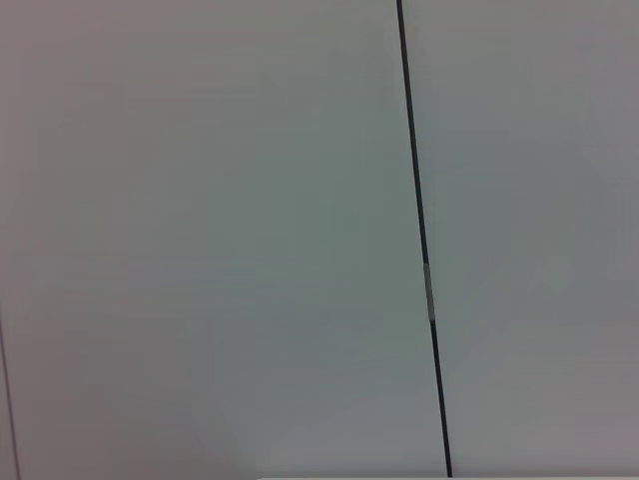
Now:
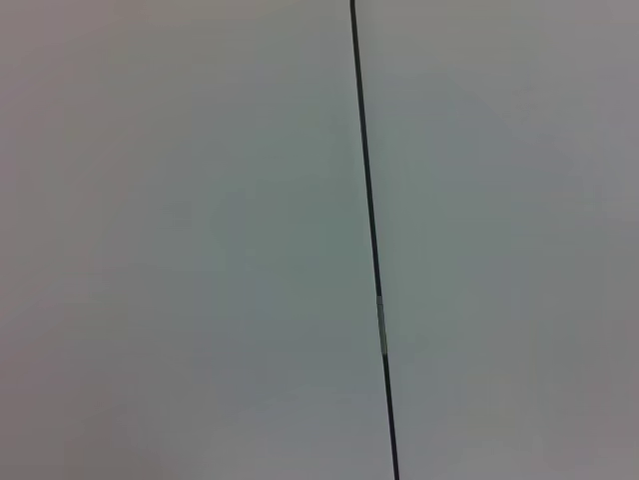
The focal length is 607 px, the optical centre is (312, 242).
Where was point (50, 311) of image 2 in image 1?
[109, 284]
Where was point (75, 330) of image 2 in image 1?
[133, 301]
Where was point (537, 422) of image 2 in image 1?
[585, 386]
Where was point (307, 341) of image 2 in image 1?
[355, 309]
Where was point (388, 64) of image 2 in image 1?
[433, 34]
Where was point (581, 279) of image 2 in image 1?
[630, 244]
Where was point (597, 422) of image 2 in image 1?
out of view
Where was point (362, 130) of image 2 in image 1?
[407, 101]
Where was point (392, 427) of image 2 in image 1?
[440, 392]
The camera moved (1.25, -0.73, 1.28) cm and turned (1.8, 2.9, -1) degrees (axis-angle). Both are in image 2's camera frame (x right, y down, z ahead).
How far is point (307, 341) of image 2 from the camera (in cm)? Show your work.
Same point in image 1: (355, 309)
Lens distortion: small
Without the rotation = (355, 309) rotated by (-1.8, -2.9, 1) degrees = (323, 329)
Disparity in x = 323 - 307 = 16 px
Pixels from centre = 323 - 312 = 11 px
Depth = (focal length · move right - pixels from centre · move ahead) / disparity = (607 · 1.25 - 11 · 1.28) / 16 = (758.75 - 14.08) / 16 = 744.67 / 16 = 46.5 cm
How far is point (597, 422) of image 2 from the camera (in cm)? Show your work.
Same point in image 1: out of view, so can't triangulate
Estimated depth ≈ 44.4 cm
